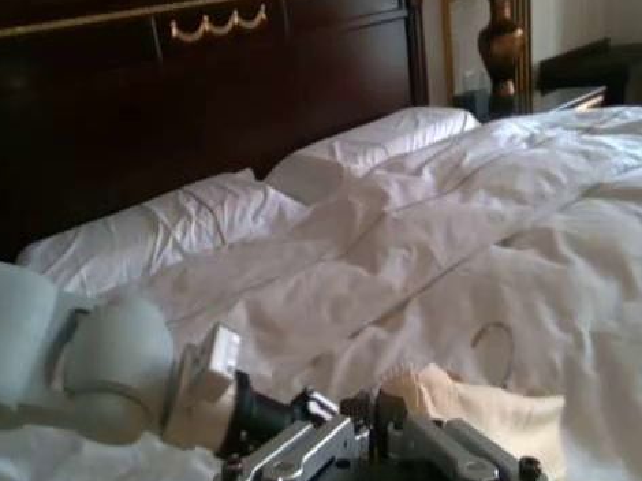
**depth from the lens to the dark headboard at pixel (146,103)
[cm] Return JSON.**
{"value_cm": 147.9}

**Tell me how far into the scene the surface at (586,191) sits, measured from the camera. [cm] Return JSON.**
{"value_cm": 99.6}

